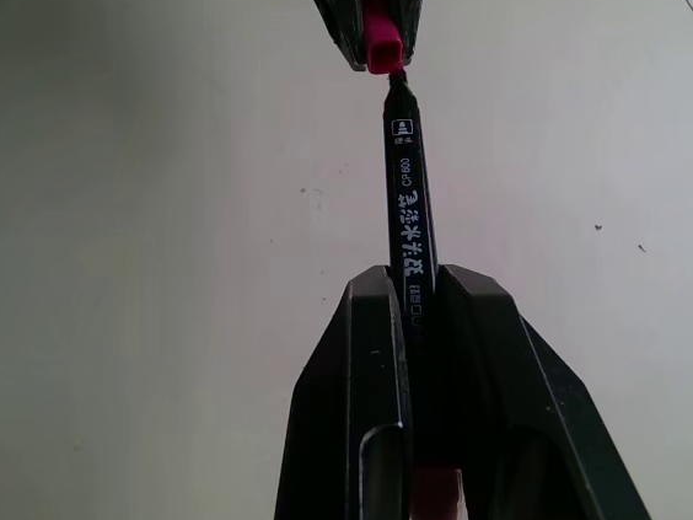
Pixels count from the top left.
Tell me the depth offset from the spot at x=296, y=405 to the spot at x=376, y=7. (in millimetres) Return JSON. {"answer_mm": 63}
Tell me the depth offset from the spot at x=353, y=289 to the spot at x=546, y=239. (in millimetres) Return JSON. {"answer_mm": 126}
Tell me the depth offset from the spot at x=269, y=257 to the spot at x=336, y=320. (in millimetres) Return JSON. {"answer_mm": -118}
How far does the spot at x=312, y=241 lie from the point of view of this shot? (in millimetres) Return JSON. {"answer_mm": 197}
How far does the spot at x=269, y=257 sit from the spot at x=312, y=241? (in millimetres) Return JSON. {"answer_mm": 19}
